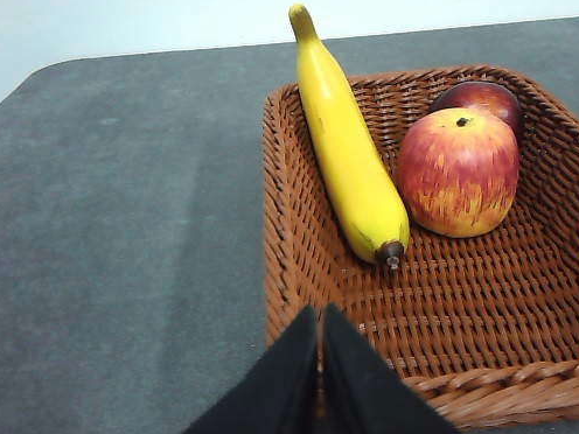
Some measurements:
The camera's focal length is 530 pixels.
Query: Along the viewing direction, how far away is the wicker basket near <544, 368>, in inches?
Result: 7.1 in.
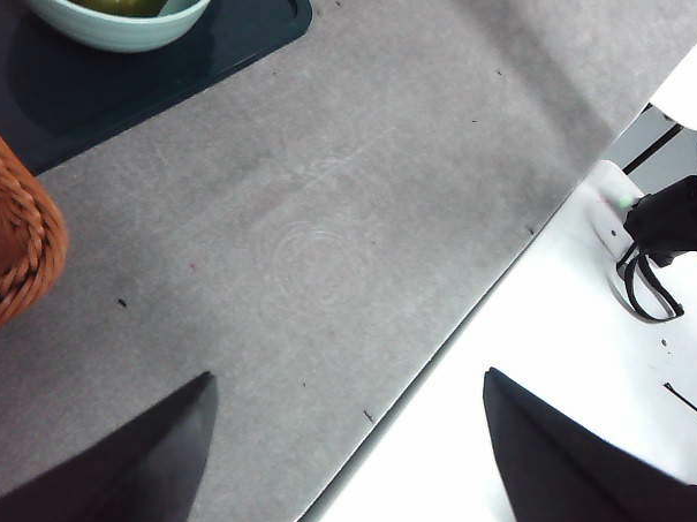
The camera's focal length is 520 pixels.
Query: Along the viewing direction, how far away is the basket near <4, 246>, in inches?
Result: 9.4 in.
